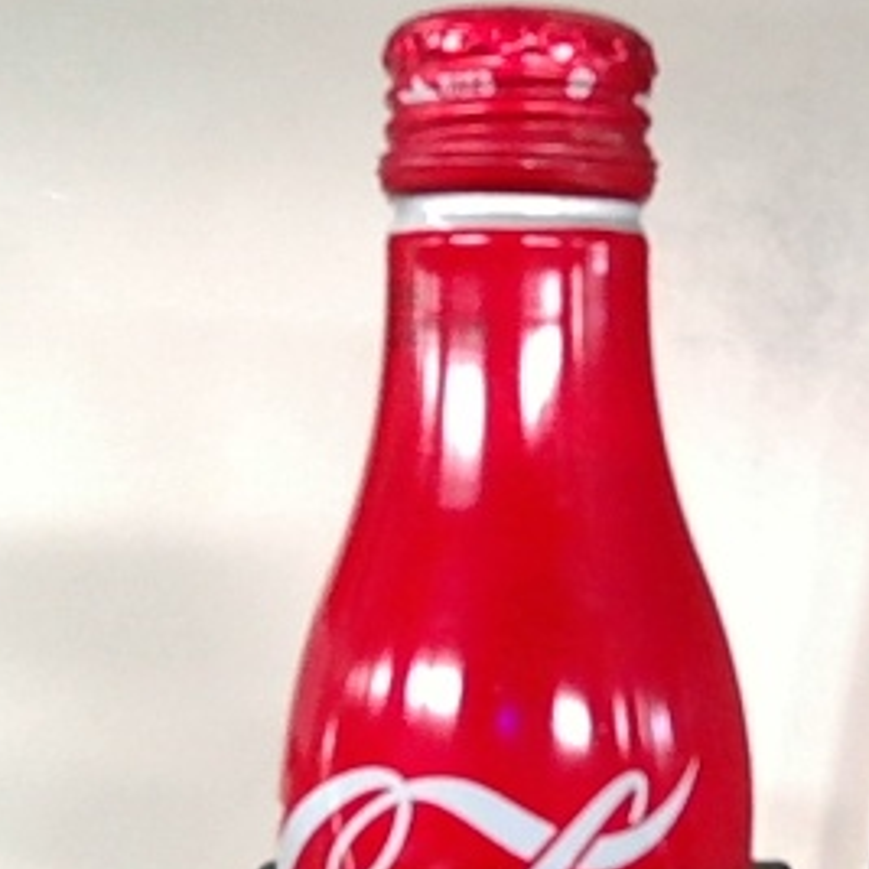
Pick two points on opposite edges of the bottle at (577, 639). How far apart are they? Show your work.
Real span ≈ 4.1 cm
Endpoints: (310, 639), (724, 639)
Span in the image = 724 − 310 = 414 px
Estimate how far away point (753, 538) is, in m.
0.302
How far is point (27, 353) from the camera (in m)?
0.324
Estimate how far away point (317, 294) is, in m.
0.314
